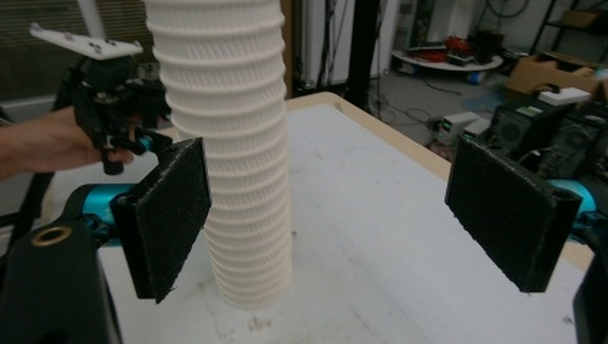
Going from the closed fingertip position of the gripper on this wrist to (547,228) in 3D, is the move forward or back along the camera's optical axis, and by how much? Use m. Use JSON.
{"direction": "back", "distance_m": 0.043}

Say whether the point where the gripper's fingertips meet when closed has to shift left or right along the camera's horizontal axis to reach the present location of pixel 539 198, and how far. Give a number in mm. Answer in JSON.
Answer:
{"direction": "right", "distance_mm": 45}

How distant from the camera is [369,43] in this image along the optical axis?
1.350 metres

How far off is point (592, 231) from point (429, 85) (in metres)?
2.943

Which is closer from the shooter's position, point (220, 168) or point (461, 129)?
point (220, 168)

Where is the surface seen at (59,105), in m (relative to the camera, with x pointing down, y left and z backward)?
(-0.073, 0.267, -0.339)

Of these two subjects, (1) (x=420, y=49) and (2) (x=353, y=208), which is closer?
(2) (x=353, y=208)

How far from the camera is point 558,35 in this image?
2.781 metres

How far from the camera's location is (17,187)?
140.2 cm

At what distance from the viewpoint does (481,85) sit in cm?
272.7

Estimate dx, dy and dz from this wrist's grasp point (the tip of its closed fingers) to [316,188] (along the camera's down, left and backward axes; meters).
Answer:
(0.018, -0.009, -0.339)

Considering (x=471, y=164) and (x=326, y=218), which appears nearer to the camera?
(x=471, y=164)

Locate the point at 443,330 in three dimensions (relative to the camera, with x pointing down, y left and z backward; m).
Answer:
(0.146, -0.129, -0.285)

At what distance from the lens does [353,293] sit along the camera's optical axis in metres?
0.315

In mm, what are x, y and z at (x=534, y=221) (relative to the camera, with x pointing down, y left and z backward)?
(12, -54, -72)

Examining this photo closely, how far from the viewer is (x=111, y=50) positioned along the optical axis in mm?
324

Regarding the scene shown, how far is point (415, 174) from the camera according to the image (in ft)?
1.576

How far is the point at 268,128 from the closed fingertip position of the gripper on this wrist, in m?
0.097

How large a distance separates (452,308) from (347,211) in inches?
6.39

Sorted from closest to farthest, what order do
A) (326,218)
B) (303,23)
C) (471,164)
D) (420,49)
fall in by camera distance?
(471,164)
(326,218)
(303,23)
(420,49)

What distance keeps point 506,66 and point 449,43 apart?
2.065 feet

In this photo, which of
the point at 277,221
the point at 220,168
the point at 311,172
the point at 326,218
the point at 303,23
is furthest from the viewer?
the point at 303,23

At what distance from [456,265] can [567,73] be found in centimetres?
246.6

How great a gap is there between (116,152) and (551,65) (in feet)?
9.321

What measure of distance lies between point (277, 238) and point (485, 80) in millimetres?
3181

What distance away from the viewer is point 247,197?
218 millimetres

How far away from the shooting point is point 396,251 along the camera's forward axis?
359 millimetres
